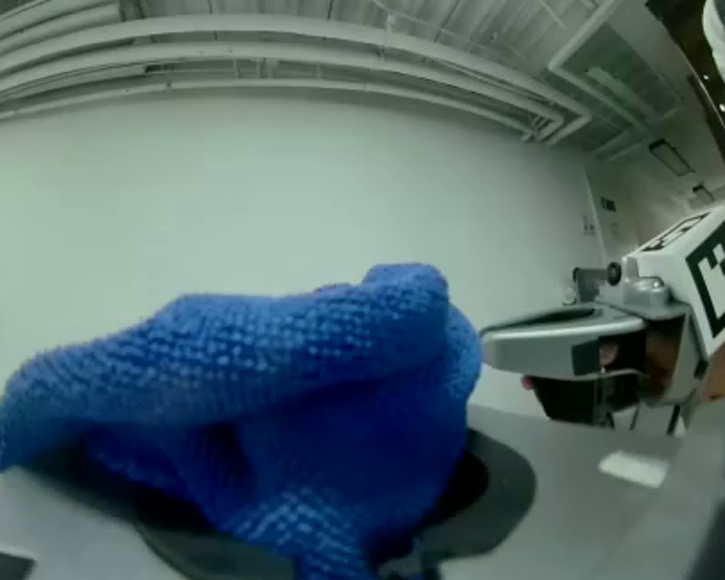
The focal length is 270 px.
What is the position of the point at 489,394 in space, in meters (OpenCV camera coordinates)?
(0.767, 0.633, 1.569)

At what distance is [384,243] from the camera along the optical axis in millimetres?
1489

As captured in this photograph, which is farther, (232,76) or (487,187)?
(487,187)

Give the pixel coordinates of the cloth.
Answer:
(268, 412)

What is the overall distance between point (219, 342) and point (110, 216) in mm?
1705

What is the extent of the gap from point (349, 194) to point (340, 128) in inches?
18.47

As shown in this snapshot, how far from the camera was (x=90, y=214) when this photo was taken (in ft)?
3.346

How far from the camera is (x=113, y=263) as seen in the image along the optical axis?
3.463ft

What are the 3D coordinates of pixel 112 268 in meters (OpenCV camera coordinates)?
(-1.290, -0.078, 1.052)

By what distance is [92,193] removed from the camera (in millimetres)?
1025

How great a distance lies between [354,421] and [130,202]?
169.6 centimetres

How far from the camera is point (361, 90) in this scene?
5.166ft

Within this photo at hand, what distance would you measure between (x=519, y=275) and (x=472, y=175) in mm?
754

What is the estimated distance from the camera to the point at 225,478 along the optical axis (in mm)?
70

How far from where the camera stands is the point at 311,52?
1113 mm

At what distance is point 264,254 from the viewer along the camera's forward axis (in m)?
1.298

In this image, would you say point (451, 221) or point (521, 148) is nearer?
point (451, 221)

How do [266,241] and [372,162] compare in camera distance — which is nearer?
[266,241]
